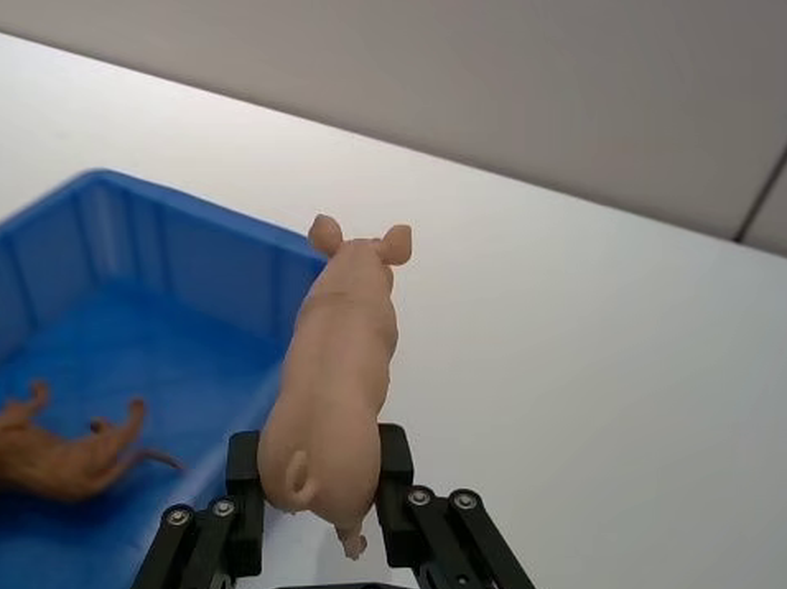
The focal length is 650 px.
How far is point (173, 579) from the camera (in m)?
0.129
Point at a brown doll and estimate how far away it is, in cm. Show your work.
Location: (321, 448)
Edge pixels: (281, 378), (386, 393)
Span in pixels = sqrt((386 - 281)**2 + (393 - 378)**2) = 106 px
Actual span ~ 2.7 cm
Distance from the camera = focal length * actual span / span in pixels = 650 * 2.7 / 106 = 16.6 cm
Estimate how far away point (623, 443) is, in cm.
32.0
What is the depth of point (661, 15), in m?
0.409
